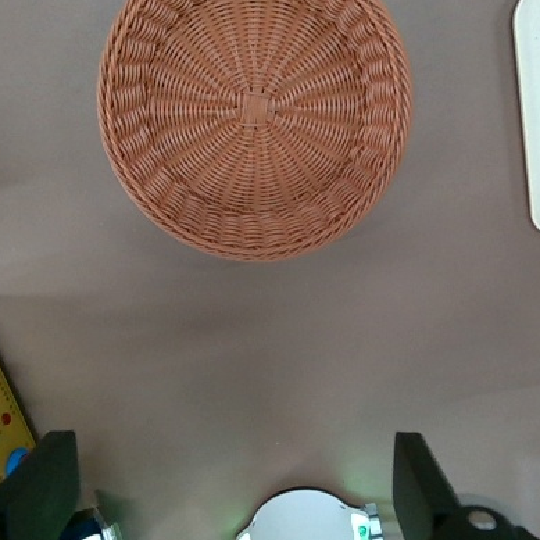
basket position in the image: (254, 93)
